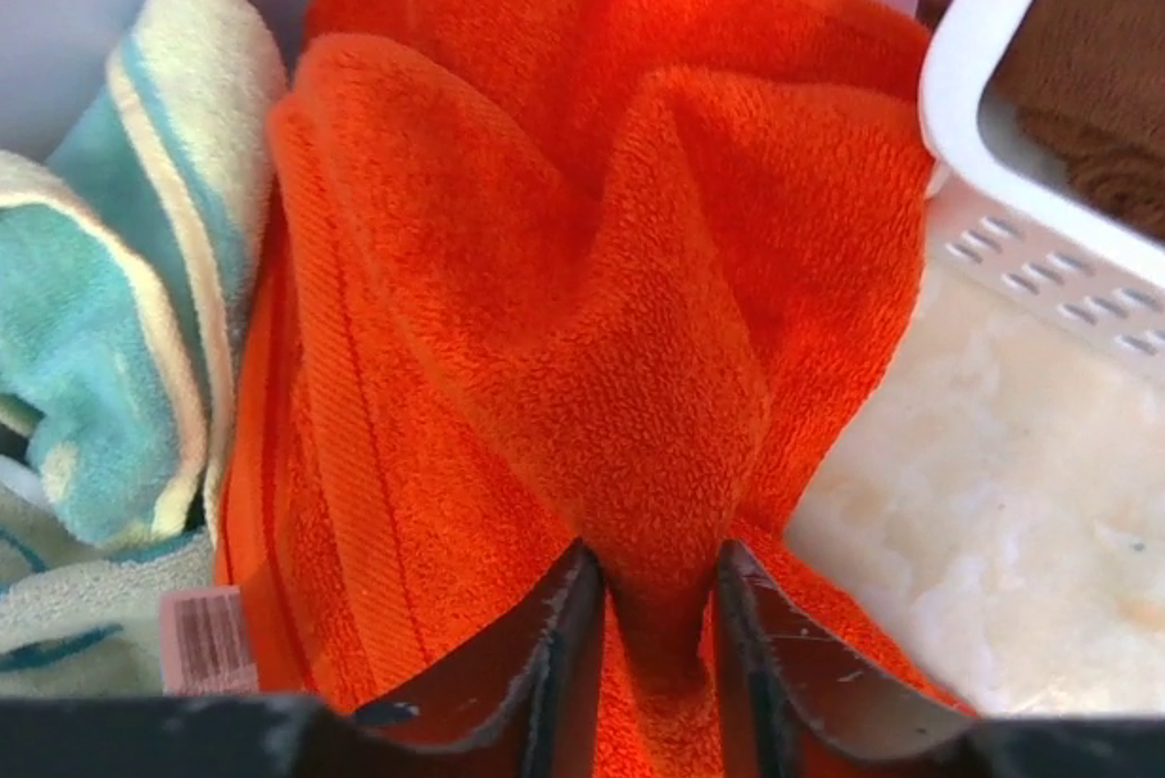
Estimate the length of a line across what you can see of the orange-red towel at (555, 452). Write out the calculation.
True span ~ 13.2 cm
Edges: (236, 450), (822, 454)
Apparent span = sqrt((822 - 236)**2 + (454 - 450)**2) = 586 px
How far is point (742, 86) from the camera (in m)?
0.16
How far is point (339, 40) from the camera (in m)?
0.15
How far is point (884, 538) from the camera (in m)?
0.22
